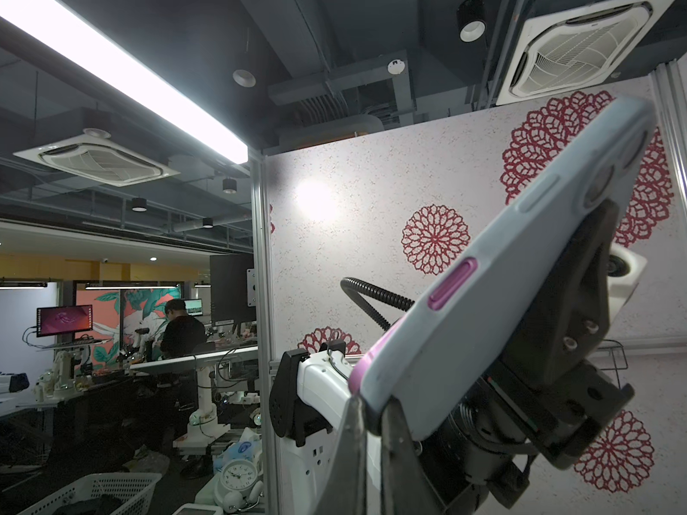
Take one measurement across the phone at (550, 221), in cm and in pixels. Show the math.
Physical size: about 13.7 cm
Opposite edges: (375, 420), (652, 106)
Size in pixels = sqrt((652 - 375)^2 + (420 - 106)^2) = 419 px
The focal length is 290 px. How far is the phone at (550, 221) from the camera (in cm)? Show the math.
Distance from the camera = focal length * physical size / size in pixels = 290 * 13.7 / 419 = 9.5 cm
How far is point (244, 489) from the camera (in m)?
0.798
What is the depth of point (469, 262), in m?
0.096
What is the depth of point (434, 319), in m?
0.091
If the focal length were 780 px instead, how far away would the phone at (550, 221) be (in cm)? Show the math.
Distance from the camera = focal length * physical size / size in pixels = 780 * 13.7 / 419 = 25.5 cm
